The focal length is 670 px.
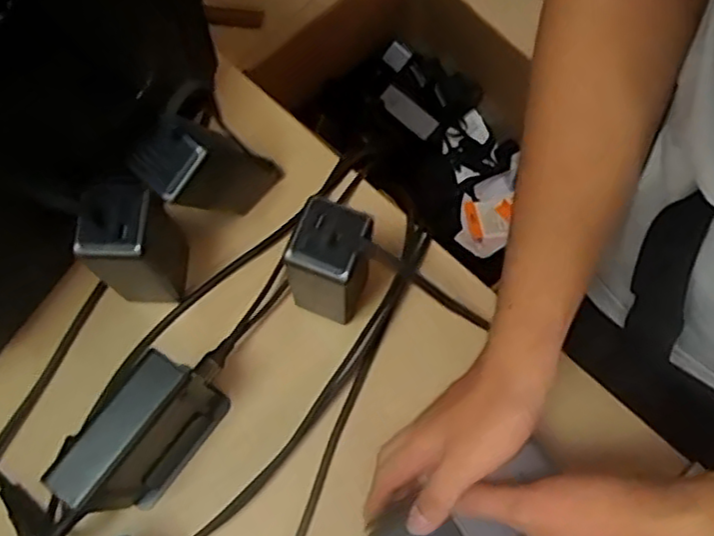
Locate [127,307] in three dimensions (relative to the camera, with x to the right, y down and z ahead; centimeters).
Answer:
(-19.2, 3.3, 55.7)

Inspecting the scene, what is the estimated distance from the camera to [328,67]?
1337 mm

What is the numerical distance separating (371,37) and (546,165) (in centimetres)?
106.2

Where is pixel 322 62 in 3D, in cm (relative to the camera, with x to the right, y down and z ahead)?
(-6.8, -39.9, 130.3)

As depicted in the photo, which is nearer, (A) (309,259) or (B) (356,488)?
(A) (309,259)

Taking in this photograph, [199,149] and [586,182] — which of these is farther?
[199,149]

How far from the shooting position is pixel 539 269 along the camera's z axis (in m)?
0.377

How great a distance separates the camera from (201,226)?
0.575m

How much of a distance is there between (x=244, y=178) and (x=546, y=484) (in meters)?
0.337

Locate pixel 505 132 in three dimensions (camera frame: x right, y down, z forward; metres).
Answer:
(0.309, -0.281, 1.400)

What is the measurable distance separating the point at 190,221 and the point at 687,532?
1.383 feet

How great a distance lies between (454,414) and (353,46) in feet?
3.508

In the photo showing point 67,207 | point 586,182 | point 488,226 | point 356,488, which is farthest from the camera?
point 488,226

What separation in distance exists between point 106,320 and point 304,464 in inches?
7.98

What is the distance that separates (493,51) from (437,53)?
115 millimetres

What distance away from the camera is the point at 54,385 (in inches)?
21.43

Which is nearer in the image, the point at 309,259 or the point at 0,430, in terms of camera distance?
the point at 309,259

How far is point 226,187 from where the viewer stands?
55.7 cm

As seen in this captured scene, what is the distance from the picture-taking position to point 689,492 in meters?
0.339

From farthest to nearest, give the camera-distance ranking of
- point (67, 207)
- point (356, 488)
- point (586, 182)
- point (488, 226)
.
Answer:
point (488, 226)
point (356, 488)
point (67, 207)
point (586, 182)

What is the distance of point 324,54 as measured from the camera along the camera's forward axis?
128.4cm

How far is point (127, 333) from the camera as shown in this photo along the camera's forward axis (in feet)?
1.841

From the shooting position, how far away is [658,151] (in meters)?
0.377
